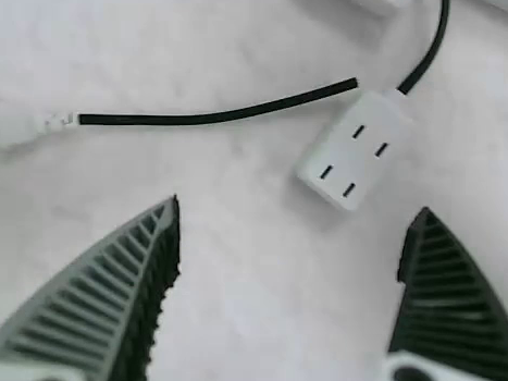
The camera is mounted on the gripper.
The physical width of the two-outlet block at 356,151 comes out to 28 millimeters.
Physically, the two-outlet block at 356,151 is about 48 millimeters in length.
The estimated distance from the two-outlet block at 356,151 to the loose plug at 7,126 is 149 millimeters.
